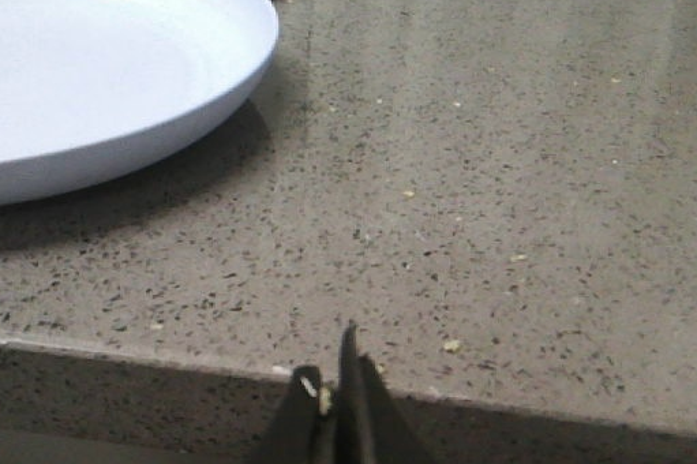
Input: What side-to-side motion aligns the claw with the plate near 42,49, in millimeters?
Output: left: 131 mm
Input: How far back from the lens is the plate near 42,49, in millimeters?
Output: 305 mm
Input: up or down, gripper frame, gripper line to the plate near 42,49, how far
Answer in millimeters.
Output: up: 40 mm
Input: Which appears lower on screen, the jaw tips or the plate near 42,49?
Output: the jaw tips
